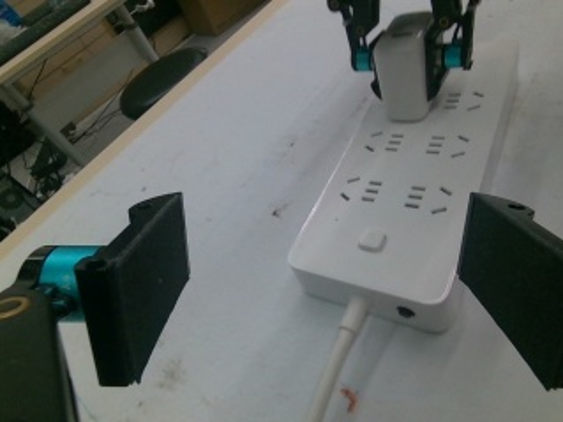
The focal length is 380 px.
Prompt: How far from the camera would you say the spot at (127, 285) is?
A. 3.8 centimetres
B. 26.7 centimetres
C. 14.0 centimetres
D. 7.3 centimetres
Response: D. 7.3 centimetres

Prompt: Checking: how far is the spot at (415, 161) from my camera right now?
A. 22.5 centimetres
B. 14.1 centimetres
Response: A. 22.5 centimetres

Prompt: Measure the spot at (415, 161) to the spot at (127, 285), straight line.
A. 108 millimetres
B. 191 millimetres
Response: B. 191 millimetres

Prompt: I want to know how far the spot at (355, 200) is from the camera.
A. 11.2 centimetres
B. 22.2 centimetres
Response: B. 22.2 centimetres

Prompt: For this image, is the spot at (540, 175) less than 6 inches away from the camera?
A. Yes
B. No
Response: B. No

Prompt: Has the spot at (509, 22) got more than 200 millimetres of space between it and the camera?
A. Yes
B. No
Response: A. Yes

